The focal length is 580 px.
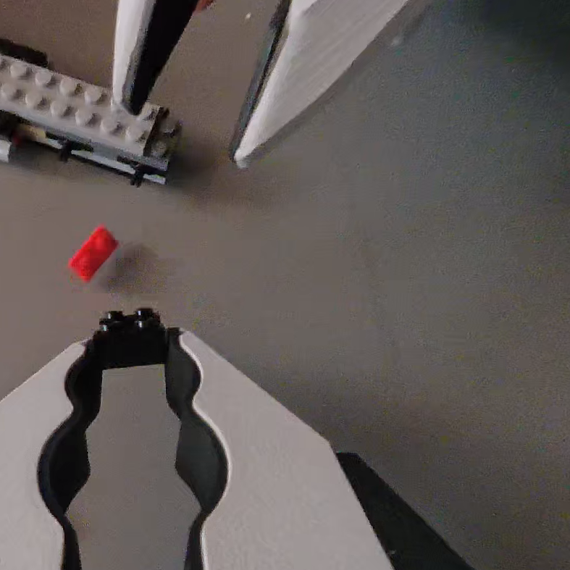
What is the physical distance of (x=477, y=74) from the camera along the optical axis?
0.25 metres

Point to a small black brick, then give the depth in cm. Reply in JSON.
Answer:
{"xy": [131, 339], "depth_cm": 13.0}

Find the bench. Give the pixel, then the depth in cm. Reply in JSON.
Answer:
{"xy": [413, 312], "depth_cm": 20.3}

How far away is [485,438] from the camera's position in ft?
0.63

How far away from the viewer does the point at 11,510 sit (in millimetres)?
72

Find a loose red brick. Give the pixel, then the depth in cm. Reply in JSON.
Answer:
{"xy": [92, 250], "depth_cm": 17.0}

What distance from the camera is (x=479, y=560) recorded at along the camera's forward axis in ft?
0.58

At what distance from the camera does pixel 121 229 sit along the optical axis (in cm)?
18.6

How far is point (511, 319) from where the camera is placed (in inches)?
8.33

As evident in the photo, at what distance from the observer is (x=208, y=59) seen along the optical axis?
0.22 m

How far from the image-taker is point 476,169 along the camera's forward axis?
0.23 m
